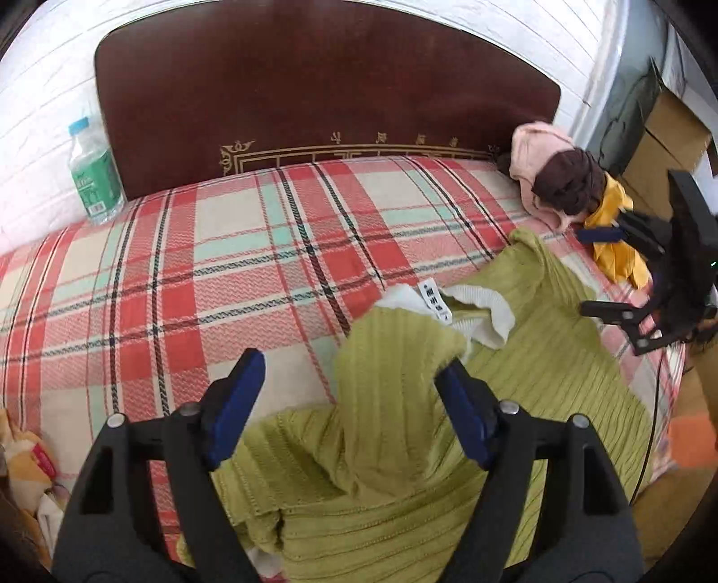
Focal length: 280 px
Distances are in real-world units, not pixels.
The distance separating pixel x=332, y=179 and pixel x=290, y=343 is roughly 235 mm.
Between pixel x=332, y=179 and pixel x=290, y=343, the object deeper in the scene is pixel x=332, y=179.
Measured from the camera, the farther of pixel x=523, y=282 and pixel x=125, y=328 is pixel x=523, y=282.
